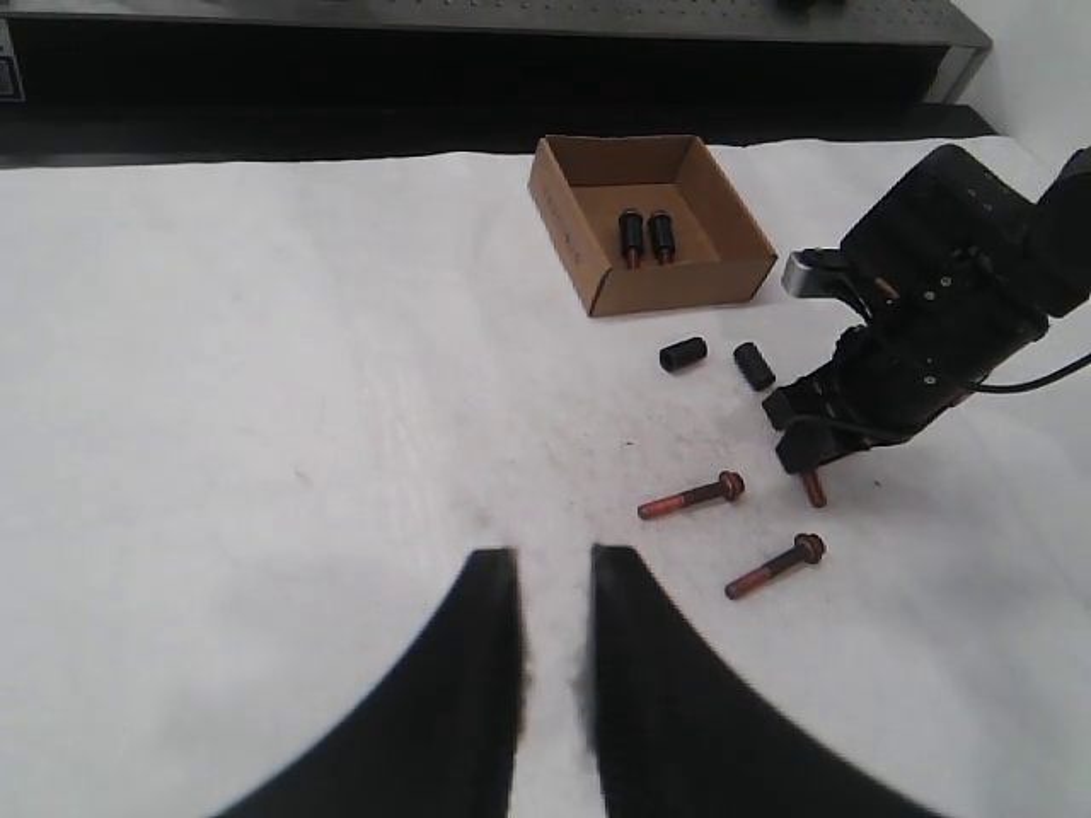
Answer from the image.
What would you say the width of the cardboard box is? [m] The cardboard box measures 0.16 metres across.
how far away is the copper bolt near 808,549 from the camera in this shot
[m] The range from the camera to the copper bolt near 808,549 is 0.53 metres.
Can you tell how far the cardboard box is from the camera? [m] Measured from the camera, the cardboard box is 0.72 metres away.
